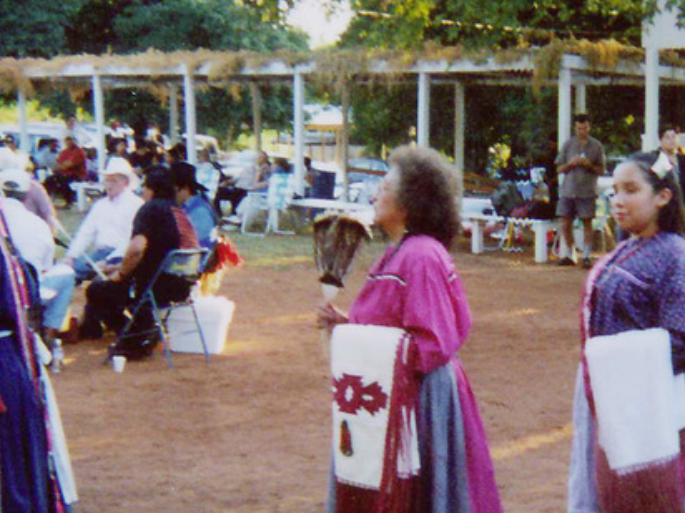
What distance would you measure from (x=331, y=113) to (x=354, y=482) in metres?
31.6

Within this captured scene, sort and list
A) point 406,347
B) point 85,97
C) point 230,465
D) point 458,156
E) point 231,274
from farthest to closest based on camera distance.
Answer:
point 85,97
point 458,156
point 231,274
point 230,465
point 406,347

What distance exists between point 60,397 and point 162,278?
4.19ft

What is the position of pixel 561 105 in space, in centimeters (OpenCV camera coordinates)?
(286, -198, 1719)

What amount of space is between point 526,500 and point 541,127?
57.5ft

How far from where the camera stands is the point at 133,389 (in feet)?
28.6

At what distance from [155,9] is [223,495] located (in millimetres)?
31875

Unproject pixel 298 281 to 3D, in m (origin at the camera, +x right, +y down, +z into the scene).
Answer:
(-0.47, 0.27, 14.58)

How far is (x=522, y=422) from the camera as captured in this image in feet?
25.3

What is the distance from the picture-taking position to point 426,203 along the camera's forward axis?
3.98m

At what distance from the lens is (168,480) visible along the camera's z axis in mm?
6483

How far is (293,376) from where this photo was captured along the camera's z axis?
926 centimetres

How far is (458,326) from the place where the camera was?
13.0 feet

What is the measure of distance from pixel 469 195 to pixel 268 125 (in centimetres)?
2058

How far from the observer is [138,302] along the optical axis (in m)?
9.37

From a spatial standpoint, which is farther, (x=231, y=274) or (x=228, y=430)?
(x=231, y=274)

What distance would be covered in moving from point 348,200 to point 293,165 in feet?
8.92

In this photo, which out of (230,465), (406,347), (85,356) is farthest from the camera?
(85,356)

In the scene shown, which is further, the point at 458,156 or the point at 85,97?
the point at 85,97

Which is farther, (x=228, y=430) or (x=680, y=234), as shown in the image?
(x=228, y=430)

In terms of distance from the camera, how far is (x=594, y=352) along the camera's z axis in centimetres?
383

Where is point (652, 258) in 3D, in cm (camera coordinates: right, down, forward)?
(93, 0, 390)

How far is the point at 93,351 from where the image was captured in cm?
1005
